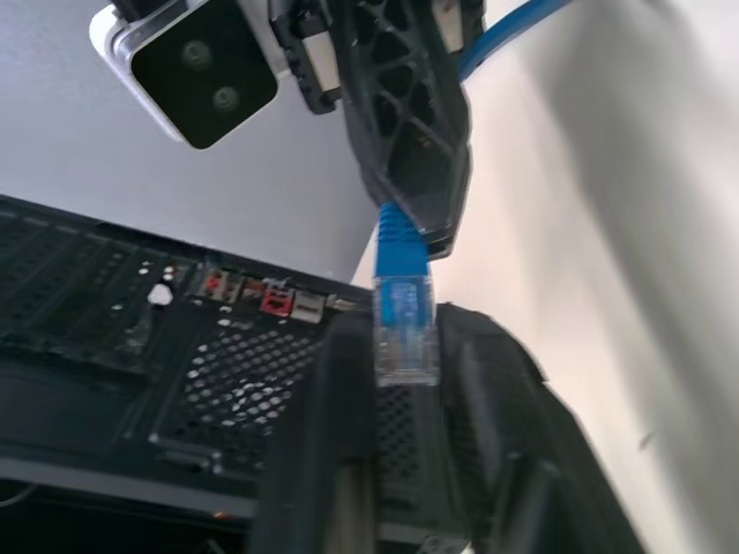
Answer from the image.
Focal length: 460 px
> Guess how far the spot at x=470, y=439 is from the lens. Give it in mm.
68 millimetres
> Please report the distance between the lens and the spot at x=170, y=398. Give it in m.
0.231 metres
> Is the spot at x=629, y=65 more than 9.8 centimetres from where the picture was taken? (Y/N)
Y
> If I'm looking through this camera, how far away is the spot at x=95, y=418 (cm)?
21.2 centimetres
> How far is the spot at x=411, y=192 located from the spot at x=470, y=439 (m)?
0.052 metres
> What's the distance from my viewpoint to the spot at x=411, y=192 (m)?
0.097 metres
